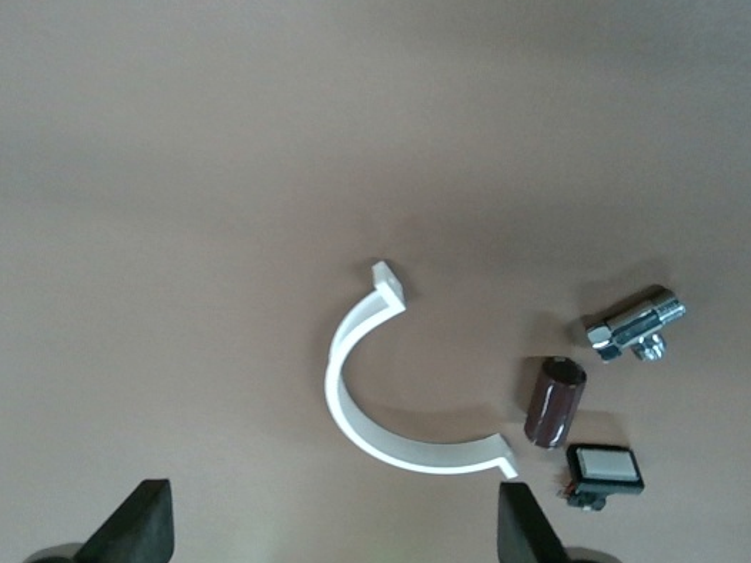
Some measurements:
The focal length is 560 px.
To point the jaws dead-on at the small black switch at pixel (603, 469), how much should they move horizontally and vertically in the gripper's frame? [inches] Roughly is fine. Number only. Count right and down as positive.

+7, +3

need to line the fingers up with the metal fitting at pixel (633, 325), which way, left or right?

right

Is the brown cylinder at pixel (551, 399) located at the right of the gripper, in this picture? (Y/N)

Y.

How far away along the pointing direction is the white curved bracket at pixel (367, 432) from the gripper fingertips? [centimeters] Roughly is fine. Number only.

24

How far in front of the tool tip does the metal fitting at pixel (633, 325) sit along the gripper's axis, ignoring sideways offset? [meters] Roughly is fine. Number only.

0.19

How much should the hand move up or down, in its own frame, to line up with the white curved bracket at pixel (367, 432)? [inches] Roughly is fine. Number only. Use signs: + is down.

+2

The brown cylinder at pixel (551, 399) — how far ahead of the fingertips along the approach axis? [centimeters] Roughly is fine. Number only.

20

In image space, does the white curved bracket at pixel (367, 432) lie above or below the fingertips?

Above.

